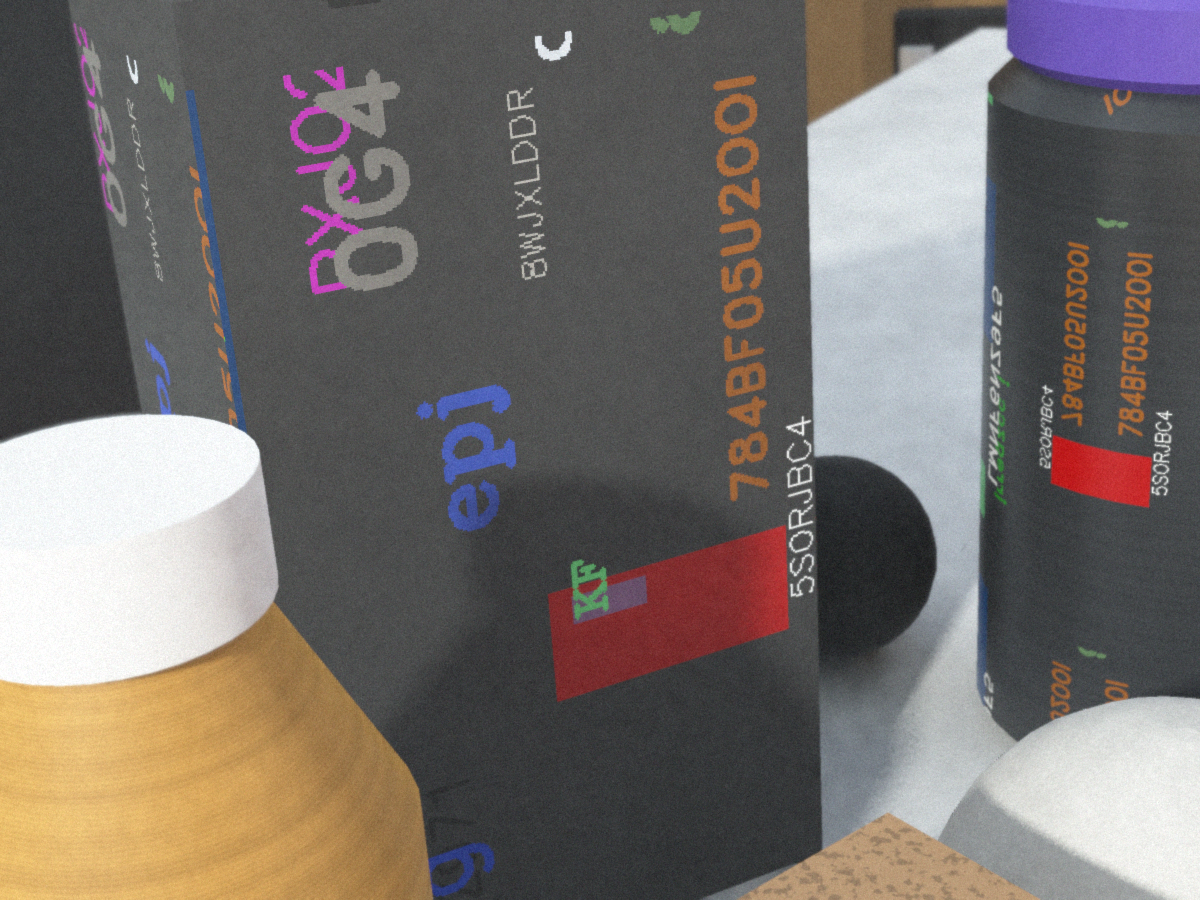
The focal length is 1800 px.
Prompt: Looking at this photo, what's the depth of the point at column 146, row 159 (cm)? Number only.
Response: 25.5

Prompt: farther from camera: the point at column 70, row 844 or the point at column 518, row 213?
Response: point at column 518, row 213

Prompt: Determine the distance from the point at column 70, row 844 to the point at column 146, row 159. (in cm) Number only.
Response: 12.6

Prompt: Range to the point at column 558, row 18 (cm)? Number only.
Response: 24.4

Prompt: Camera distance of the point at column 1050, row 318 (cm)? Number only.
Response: 30.0

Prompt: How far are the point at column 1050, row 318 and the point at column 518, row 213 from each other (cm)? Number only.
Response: 10.0

